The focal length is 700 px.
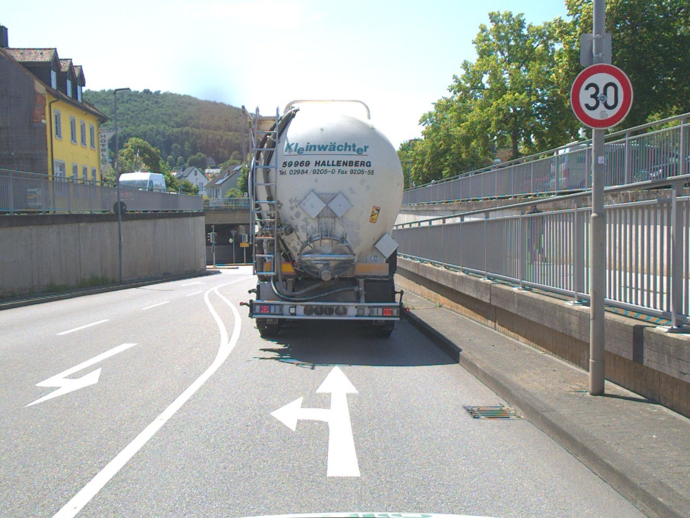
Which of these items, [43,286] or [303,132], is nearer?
[303,132]

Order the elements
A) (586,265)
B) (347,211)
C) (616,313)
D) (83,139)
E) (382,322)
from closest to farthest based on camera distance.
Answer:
(616,313) < (586,265) < (347,211) < (382,322) < (83,139)

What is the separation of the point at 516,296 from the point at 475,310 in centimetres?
344

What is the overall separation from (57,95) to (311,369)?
134ft

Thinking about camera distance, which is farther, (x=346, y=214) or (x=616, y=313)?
(x=346, y=214)

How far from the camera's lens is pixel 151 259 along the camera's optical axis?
38.0 meters

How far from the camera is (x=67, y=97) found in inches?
1906

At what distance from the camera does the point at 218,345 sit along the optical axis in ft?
38.1

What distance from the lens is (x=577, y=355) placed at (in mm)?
8629

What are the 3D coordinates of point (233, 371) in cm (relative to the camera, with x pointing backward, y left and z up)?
(-908, 146, -140)

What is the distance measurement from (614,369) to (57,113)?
45.7m

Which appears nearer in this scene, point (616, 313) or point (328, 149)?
point (616, 313)

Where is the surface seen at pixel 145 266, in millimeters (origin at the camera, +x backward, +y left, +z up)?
(-36878, 10564, -385)

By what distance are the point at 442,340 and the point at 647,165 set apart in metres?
6.29

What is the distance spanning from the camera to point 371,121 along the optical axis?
1085 cm

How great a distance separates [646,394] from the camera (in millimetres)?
6741

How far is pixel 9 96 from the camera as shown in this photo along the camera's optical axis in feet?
145

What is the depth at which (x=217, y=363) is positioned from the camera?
979 cm

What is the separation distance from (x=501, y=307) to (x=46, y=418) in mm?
8014

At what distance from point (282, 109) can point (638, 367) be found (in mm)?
6388

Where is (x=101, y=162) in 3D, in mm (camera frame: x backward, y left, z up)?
(-55804, 19577, 7339)

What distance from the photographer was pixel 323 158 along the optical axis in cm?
1044

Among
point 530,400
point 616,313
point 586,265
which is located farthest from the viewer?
point 586,265
